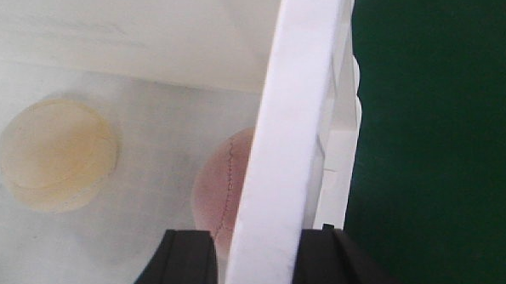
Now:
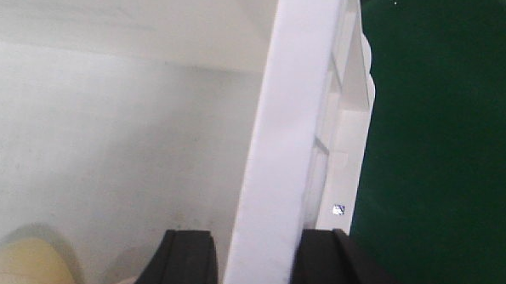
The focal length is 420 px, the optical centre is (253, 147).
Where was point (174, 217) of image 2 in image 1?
[173, 207]
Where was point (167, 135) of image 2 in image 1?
[165, 124]
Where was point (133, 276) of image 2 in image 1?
[132, 266]
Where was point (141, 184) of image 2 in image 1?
[139, 174]
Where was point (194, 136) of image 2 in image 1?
[193, 125]
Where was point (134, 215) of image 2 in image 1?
[132, 205]
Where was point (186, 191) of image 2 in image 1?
[185, 182]
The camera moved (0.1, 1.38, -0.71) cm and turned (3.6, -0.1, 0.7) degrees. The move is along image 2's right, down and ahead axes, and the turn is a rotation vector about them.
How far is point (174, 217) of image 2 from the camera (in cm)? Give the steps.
In image 1: (173, 207)
Lens distortion: small
With the camera's turn undone = (173, 207) rotated by (-3.6, 0.1, -0.7) degrees = (174, 235)
Shift in y = 235 - 217 = 18 px
Pixels from centre = 235 - 147 = 88 px
Depth = (focal length * move down - pixels from centre * move ahead) / shift = (420 * 1.38 - 88 * (-0.71)) / 18 = (579.6 - (-62.48)) / 18 = 642.08 / 18 = 35.7 cm
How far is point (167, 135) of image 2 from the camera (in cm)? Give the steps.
In image 1: (165, 124)
Lens distortion: small
With the camera's turn undone = (165, 124) rotated by (-3.6, 0.1, -0.7) degrees = (166, 151)
Shift in y = 151 - 135 = 16 px
Pixels from centre = 151 - 147 = 4 px
Depth = (focal length * move down - pixels from centre * move ahead) / shift = (420 * 1.38 - 4 * (-0.71)) / 16 = (579.6 - (-2.84)) / 16 = 582.44 / 16 = 36.4 cm
